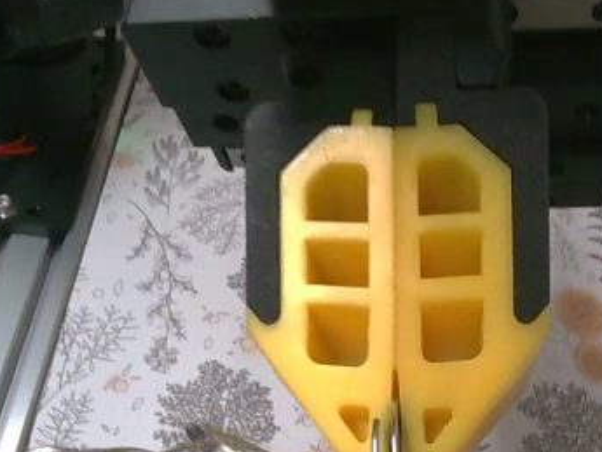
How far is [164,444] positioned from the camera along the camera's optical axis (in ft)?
1.130

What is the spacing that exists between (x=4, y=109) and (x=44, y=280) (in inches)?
4.46

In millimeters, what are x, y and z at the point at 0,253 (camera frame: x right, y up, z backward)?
(-175, -17, -421)

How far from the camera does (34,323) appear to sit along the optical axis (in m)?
0.386

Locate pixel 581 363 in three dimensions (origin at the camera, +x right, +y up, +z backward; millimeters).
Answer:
(178, -87, -410)

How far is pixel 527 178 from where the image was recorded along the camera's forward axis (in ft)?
0.371

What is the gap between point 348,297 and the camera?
115 millimetres

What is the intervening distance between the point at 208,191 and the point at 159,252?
0.062 meters

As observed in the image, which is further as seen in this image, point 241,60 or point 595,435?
point 595,435

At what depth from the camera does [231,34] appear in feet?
0.439

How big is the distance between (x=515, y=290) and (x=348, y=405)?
0.034m

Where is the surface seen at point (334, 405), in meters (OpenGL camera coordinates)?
(0.006, -0.030, -0.112)

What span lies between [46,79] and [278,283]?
357 mm

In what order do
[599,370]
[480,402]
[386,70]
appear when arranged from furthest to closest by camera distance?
1. [599,370]
2. [386,70]
3. [480,402]

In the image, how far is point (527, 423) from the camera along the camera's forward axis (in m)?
0.377

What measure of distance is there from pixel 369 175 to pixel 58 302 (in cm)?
31.9

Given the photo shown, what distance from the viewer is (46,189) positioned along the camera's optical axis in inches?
17.15

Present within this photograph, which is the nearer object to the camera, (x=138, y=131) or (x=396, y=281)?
(x=396, y=281)

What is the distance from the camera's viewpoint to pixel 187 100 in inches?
5.89

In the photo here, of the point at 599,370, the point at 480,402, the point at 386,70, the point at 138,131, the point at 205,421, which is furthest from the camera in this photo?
the point at 138,131

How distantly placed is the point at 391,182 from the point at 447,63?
0.024m

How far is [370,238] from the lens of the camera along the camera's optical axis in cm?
11.6
